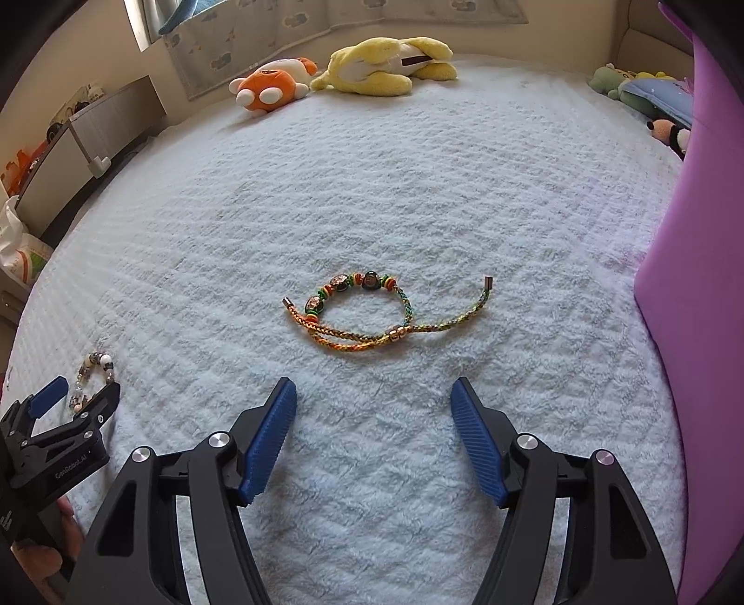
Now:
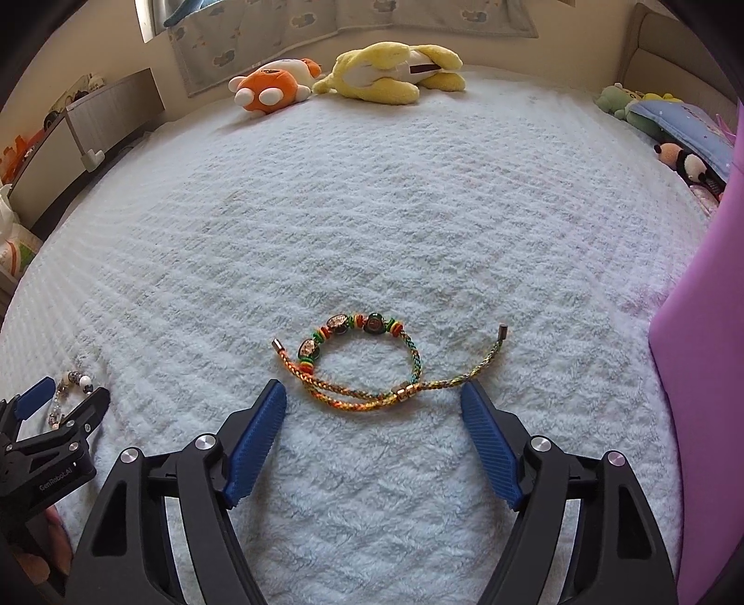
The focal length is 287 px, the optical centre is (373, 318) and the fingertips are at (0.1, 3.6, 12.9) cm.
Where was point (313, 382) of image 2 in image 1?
[316, 328]
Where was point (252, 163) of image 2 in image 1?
[258, 157]
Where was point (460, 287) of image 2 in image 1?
[446, 246]
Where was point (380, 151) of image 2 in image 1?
[375, 139]
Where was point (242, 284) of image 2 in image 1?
[255, 258]
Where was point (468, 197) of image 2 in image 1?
[455, 173]
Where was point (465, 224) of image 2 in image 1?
[451, 196]
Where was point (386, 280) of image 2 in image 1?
[381, 246]
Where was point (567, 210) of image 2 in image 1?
[551, 181]
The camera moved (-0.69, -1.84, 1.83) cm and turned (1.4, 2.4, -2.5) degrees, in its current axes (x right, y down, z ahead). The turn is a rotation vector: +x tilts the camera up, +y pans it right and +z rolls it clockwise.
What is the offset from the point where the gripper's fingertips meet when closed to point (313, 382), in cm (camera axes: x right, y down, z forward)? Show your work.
Same point in image 1: (316, 328)
Lens distortion: small
With the camera's turn undone = (316, 328) rotated by (-1.4, -2.4, 2.5) degrees = (303, 332)
Parallax in y = 332 − 382 = -50 px
Pixels from centre = 332 − 318 = 14 px
Depth = (focal length × move down − pixels from centre × move ahead) ÷ parallax = (287 × (-1.84) − 14 × 1.83) ÷ (-50) = (-528.08 − 25.62) ÷ (-50) = -553.7 ÷ (-50) = 11.1 cm
Right of the camera = (x − centre x) × depth ÷ focal length = (313 − 373) × 11.1 ÷ 287 = -2.3 cm
Down from the camera = (y − centre y) × depth ÷ focal length = (382 − 318) × 11.1 ÷ 287 = 2.5 cm
From the fingertips = (right, down, depth) − fingertips = (-2.3, 2.5, 11.1) − (0.1, 3.6, 12.9) = (-2.4, -1.1, -1.8) cm
Would the fingertips close on that exact spot? maybe
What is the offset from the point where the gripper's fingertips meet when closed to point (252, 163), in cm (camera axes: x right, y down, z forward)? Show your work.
Same point in image 1: (258, 157)
Lens distortion: too large to triangulate
Depth by eye ≈ 24.2 cm
Right of the camera ≈ -12.4 cm
Down from the camera ≈ -15.7 cm
From the fingertips = (right, down, depth) − fingertips = (-12.4, -15.7, 24.2) − (0.1, 3.6, 12.9) = (-12.5, -19.3, 11.3) cm
Would the fingertips close on that exact spot? no
